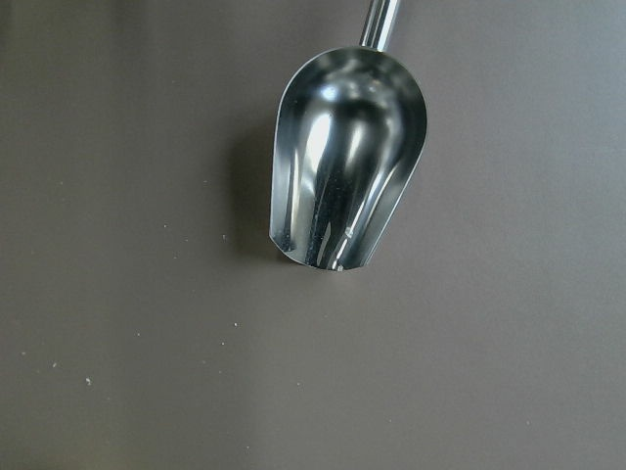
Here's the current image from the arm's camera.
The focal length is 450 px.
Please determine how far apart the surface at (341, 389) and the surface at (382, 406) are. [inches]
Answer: approx 1.3 inches
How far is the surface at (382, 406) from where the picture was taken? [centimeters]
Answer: Roughly 32.5 centimeters from the viewpoint.
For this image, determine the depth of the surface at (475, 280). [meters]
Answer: The camera is 0.329 meters from the surface at (475, 280).
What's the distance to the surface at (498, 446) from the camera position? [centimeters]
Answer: Depth: 32.3 centimeters.
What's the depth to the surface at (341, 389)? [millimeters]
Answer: About 326 millimeters from the camera.
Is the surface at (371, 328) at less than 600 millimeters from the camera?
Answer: yes
